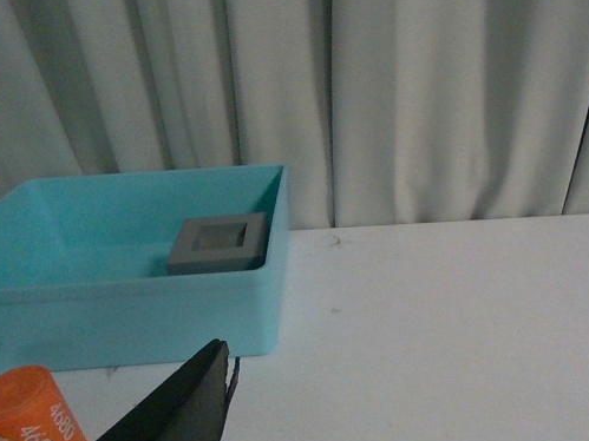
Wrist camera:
> If sunlight bounced off a mirror at the orange cylinder at (32, 427) and landed on the gray cube at (228, 243), which way in the frame would the reflected light travel, right or left?
right
> A curtain drawn across the picture starting from the right side would cover which first, the gray cube at (228, 243) or the orange cylinder at (32, 427)?
the gray cube
